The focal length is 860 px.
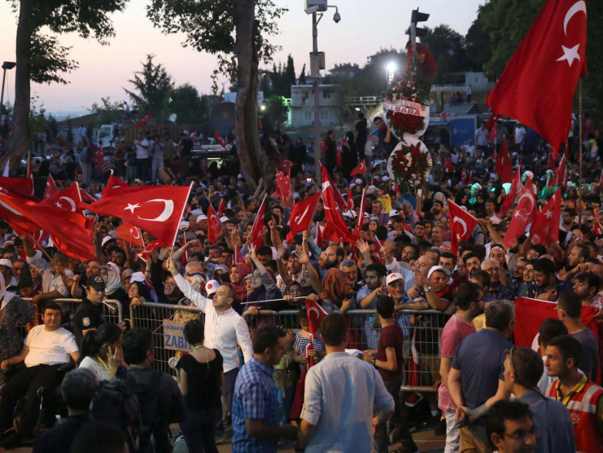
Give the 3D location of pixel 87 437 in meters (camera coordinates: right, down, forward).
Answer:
(-0.99, 0.98, 4.02)

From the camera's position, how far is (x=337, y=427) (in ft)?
17.2

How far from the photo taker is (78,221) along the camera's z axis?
32.0ft

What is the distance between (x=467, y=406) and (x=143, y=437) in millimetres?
2278

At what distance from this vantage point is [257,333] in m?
5.58

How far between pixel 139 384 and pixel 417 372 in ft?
11.2

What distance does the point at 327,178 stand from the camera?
1235 cm

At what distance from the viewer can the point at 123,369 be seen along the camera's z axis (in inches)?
241

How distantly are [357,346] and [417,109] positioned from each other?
32.2ft

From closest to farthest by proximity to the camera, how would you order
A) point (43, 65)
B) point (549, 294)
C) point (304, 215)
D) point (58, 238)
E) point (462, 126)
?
point (549, 294) → point (58, 238) → point (304, 215) → point (43, 65) → point (462, 126)

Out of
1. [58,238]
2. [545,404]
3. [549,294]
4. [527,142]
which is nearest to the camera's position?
[545,404]

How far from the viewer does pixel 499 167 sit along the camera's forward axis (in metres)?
19.9

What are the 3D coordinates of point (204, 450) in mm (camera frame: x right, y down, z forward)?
(-768, 1773, 6835)

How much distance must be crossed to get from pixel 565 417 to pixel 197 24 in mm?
20704

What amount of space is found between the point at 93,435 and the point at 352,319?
4.84 m

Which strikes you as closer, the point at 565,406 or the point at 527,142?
the point at 565,406

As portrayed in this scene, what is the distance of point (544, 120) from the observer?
32.2ft

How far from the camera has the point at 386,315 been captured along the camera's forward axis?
280 inches

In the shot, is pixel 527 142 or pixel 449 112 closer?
pixel 527 142

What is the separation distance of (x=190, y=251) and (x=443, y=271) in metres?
4.37

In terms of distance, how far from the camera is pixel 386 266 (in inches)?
395

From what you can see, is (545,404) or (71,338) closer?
(545,404)

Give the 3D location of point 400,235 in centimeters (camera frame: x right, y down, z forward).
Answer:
(140, 12, 1204)
